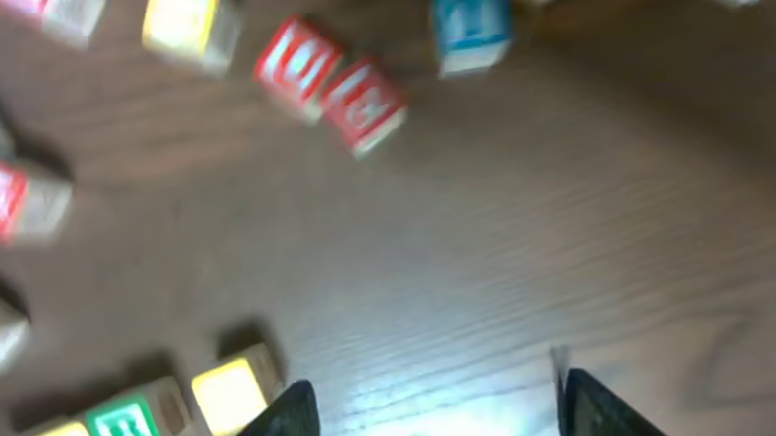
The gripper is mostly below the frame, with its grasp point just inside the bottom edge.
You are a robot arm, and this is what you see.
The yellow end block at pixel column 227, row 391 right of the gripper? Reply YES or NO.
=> NO
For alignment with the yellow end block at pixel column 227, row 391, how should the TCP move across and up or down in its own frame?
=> 98 mm left and 85 mm down.
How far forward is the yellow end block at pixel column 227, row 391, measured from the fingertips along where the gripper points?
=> 102 mm forward.
